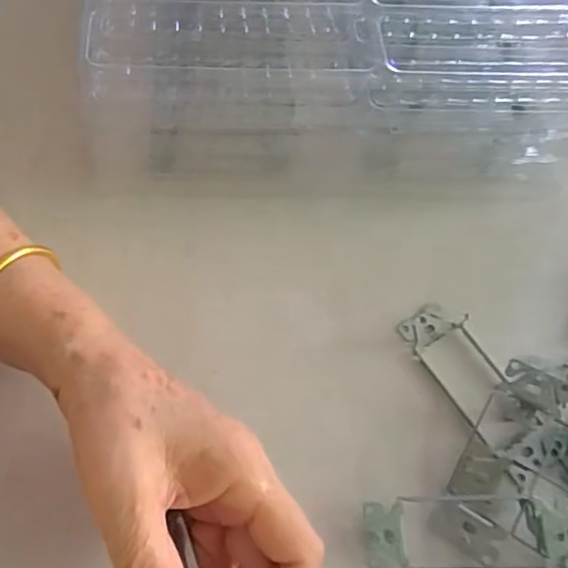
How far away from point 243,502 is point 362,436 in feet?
0.42

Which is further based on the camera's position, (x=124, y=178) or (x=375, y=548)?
(x=124, y=178)

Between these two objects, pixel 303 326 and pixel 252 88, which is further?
pixel 303 326

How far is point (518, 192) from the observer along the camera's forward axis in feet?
1.42

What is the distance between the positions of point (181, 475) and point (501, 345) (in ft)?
0.76

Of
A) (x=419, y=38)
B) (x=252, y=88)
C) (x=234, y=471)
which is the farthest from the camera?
(x=419, y=38)

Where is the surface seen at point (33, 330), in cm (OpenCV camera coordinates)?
(-12.4, 2.3, 27.1)

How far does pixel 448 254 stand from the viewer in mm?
406

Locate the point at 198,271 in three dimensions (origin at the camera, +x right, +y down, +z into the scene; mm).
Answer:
(-58, -9, 378)

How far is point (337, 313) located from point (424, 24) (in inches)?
7.65

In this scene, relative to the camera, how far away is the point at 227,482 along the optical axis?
0.812 feet

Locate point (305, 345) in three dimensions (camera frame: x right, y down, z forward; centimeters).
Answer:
(1.1, 3.7, 37.2)

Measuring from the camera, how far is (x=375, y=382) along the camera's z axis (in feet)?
1.22

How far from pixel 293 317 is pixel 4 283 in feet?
0.59

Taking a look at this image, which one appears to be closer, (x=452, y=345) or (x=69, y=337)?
(x=69, y=337)

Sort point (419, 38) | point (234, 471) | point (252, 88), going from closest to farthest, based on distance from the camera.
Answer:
point (234, 471) < point (252, 88) < point (419, 38)

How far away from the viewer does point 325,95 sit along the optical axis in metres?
0.33

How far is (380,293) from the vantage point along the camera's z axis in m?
0.39

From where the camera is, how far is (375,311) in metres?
0.39

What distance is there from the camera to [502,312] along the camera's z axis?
39.9cm

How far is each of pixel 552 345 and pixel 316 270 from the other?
0.15 m

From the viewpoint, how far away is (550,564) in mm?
334

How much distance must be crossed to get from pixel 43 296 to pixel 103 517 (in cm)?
11.1
